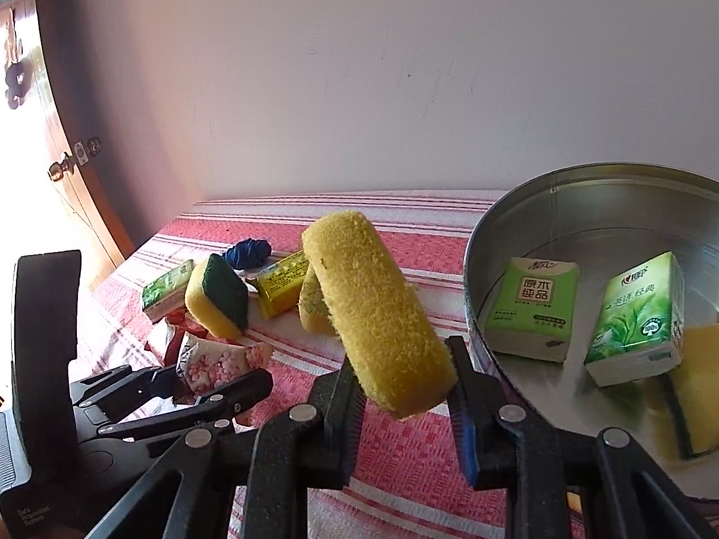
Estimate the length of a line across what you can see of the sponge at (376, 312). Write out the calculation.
Physical size ~ 2.5 cm
Edge pixels: (339, 334), (414, 291)
Size in the image = sqrt((414 - 339)**2 + (334 - 291)**2) = 86 px
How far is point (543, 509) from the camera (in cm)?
4.6
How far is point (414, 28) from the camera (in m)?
0.299
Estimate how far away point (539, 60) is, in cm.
27.4
